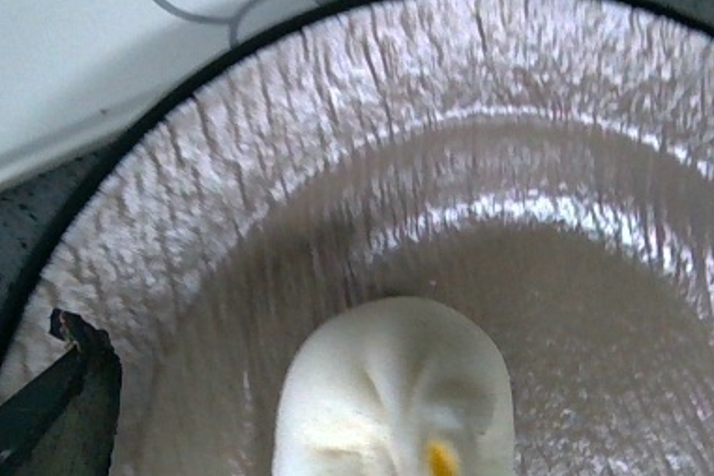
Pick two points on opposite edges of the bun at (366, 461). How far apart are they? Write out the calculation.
Actual size ≈ 4.5 cm
Opposite edges: (274, 457), (512, 468)
Size in pixels = sqrt((512 - 274)^2 + (468 - 457)^2) = 238 px
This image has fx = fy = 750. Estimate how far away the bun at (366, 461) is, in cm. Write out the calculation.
Depth = focal length * actual size / size in pixels = 750 * 4.5 / 238 = 14.2 cm
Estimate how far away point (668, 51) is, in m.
0.168
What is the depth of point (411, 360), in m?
0.140
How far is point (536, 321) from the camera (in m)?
0.174
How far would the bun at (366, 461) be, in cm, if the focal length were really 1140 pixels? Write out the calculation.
Depth = focal length * actual size / size in pixels = 1140 * 4.5 / 238 = 21.6 cm
